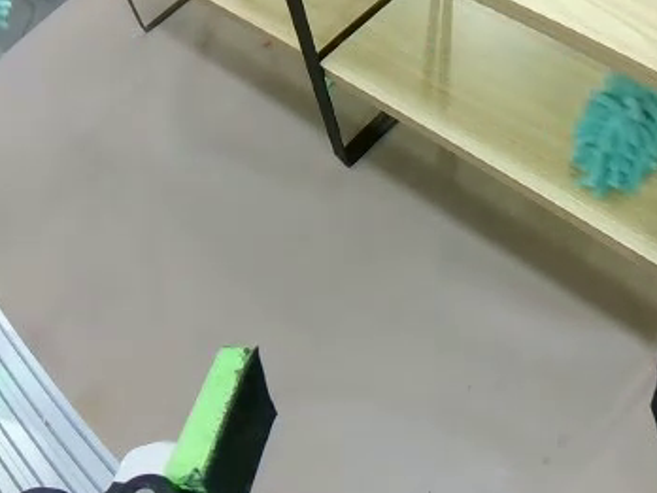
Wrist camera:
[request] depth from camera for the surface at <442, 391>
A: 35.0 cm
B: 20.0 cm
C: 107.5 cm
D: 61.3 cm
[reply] D
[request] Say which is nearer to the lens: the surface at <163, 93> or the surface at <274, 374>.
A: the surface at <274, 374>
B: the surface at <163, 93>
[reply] A
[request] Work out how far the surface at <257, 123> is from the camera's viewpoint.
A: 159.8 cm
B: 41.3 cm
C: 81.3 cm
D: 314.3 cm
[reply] C
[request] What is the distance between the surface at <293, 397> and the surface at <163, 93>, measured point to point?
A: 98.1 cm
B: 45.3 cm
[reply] B
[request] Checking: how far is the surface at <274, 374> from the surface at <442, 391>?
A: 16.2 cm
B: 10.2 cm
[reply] A
